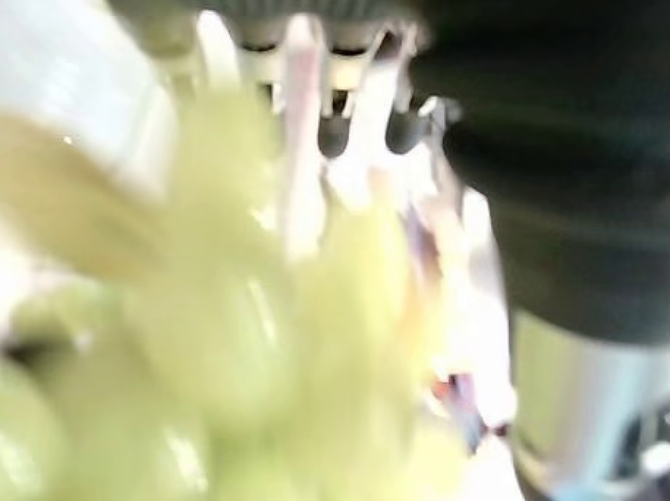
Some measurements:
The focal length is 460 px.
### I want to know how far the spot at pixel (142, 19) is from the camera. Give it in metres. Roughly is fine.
That's 0.09 metres.

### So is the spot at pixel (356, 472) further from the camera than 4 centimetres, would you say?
Yes.

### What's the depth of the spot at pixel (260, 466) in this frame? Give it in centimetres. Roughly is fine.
About 7 centimetres.

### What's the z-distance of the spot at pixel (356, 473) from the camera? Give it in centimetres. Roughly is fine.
About 8 centimetres from the camera.

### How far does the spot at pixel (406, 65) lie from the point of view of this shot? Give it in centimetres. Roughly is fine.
Estimated at 7 centimetres.

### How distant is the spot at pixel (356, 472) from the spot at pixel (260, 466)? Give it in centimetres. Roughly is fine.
2 centimetres

